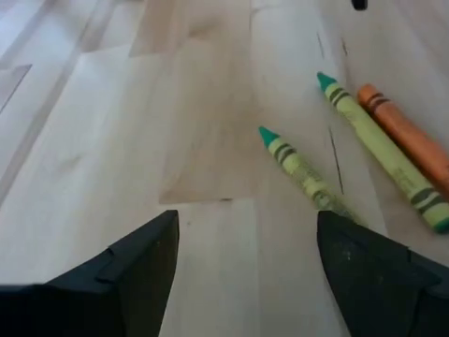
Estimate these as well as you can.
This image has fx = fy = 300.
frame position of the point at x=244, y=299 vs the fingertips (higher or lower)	Lower
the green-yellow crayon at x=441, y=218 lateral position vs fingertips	Right by 6.2 cm
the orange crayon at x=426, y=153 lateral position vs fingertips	Right by 6.7 cm
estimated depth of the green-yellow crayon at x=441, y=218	9.8 cm
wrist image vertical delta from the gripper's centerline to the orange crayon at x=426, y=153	Up by 2.3 cm
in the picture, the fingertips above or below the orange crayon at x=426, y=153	Below
